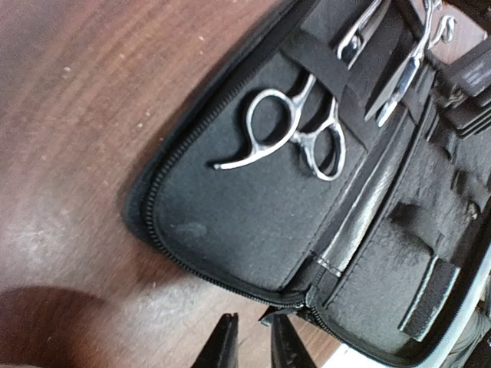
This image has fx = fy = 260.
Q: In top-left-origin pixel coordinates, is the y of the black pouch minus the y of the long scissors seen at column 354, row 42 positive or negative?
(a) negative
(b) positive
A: (b) positive
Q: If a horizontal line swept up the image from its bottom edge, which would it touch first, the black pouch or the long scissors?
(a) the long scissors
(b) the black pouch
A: (b) the black pouch
